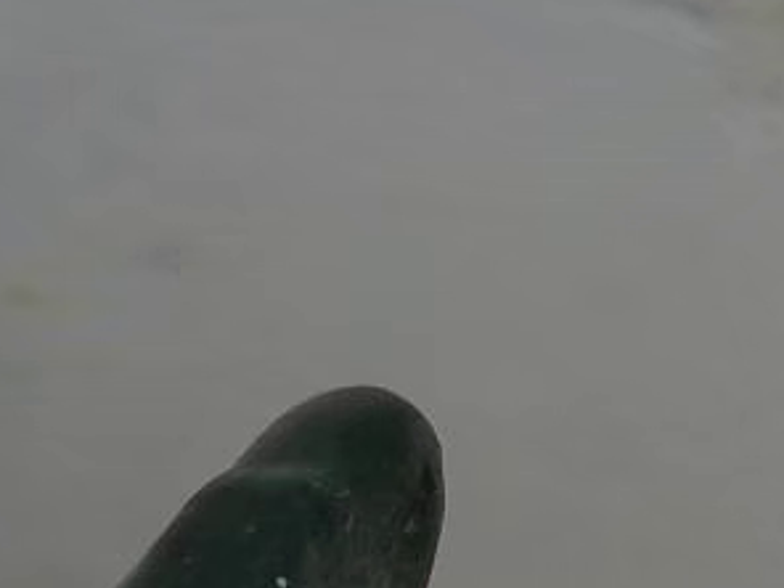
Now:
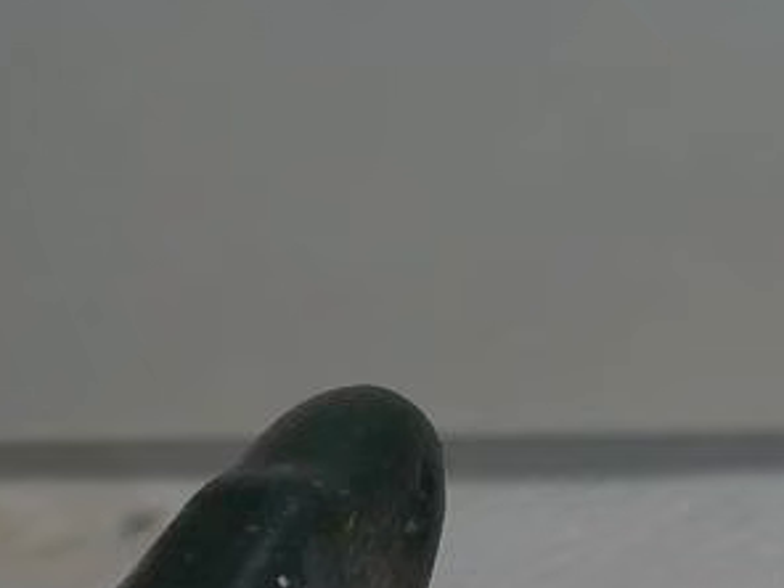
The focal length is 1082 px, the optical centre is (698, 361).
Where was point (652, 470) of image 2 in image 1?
out of view
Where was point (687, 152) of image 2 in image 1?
out of view
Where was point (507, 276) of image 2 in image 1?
out of view
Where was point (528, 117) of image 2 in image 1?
out of view
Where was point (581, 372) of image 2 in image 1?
out of view
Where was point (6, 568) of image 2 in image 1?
out of view
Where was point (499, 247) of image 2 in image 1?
out of view
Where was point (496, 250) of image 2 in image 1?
out of view
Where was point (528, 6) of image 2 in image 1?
out of view
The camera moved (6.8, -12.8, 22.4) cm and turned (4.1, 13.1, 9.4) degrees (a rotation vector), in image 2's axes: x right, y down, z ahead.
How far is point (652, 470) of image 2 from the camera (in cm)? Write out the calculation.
Same point in image 1: out of view, so can't triangulate
Estimated depth ~ 21.9 cm
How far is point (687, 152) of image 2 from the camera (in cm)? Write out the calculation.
Same point in image 1: out of view, so can't triangulate
Estimated depth ~ 19.1 cm
